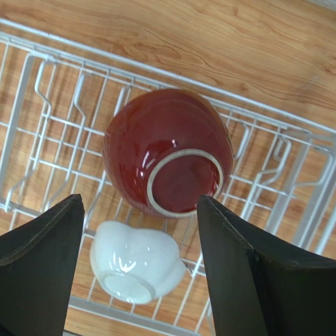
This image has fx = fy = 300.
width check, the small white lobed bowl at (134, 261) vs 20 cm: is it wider no
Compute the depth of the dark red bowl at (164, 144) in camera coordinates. Approximately 22.0 cm.
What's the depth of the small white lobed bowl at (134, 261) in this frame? The small white lobed bowl at (134, 261) sits about 26.1 cm away.
